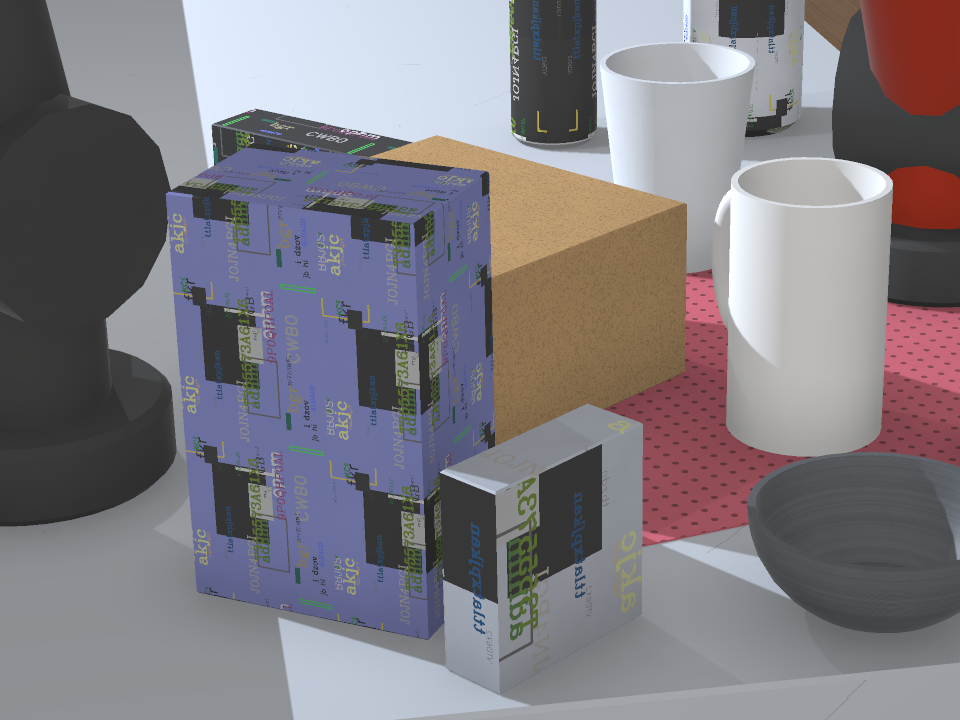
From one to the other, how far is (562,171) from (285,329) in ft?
0.98

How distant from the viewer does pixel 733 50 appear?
1.23m

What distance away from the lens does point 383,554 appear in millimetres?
869

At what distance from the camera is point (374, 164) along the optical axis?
87.4 cm

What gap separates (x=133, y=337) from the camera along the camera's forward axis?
1.16 metres

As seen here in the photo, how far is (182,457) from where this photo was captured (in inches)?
40.56

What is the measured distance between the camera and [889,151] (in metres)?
1.16

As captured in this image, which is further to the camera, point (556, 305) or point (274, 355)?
point (556, 305)

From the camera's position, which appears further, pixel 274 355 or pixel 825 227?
pixel 825 227

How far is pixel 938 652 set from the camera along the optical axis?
33.82 inches

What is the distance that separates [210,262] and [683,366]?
1.043ft

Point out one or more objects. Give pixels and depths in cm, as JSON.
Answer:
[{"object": "box", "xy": [330, 375], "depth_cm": 84.9}, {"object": "cup", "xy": [679, 127], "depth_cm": 118.5}]

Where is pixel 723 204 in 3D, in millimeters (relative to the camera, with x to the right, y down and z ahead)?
(111, -71, 1058)

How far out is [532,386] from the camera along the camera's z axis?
1.02 metres

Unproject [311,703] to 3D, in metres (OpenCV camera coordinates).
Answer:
(-0.060, 0.123, 0.836)

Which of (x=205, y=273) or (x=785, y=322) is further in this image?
(x=785, y=322)

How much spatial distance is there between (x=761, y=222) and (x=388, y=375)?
0.720 feet

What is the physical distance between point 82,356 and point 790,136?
0.60m
